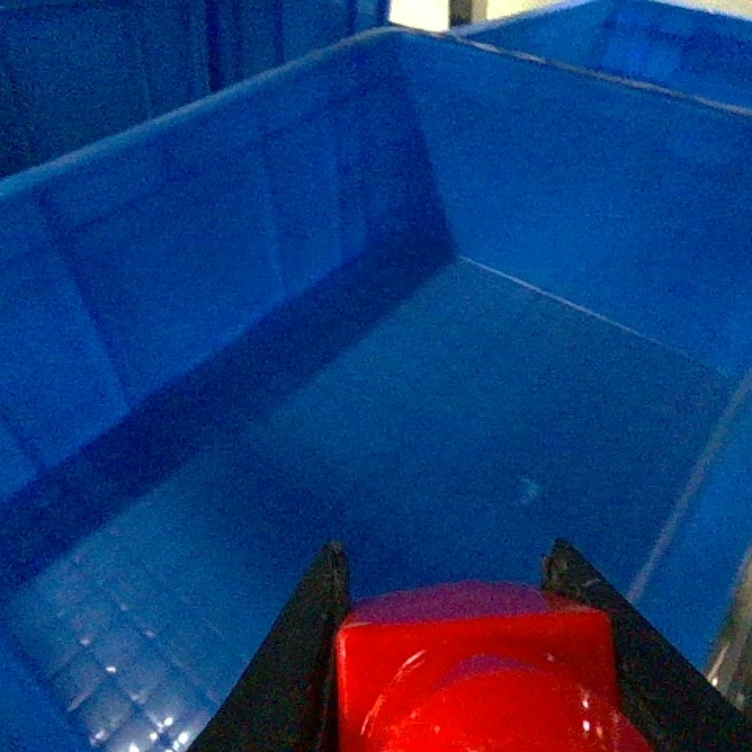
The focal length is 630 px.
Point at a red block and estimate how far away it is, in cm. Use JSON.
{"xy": [459, 666], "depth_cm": 7.1}
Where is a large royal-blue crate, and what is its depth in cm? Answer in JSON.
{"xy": [439, 304], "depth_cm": 46.8}
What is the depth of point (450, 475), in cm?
37.1
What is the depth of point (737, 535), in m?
0.16
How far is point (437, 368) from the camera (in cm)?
42.9
